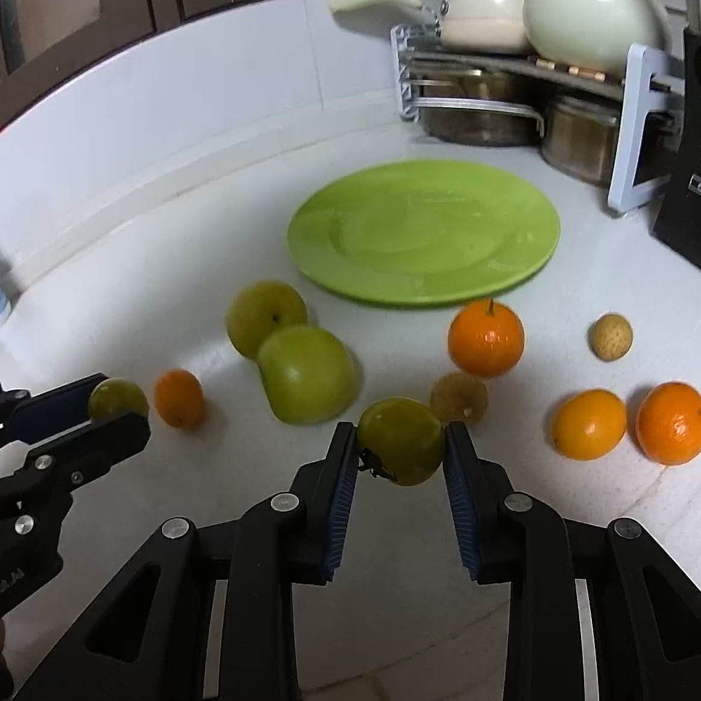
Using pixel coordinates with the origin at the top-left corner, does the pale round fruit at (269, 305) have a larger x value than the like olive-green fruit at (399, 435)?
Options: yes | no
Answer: no
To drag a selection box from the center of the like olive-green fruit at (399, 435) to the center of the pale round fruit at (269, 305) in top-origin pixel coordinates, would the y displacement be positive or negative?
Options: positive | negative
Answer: negative
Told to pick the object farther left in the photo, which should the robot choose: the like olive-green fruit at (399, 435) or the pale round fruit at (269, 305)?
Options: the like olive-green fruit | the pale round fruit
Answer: the pale round fruit
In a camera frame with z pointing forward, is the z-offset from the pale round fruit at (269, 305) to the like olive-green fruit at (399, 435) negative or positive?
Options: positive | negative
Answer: negative
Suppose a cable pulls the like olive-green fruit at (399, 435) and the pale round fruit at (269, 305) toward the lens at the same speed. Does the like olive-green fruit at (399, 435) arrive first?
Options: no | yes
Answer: yes
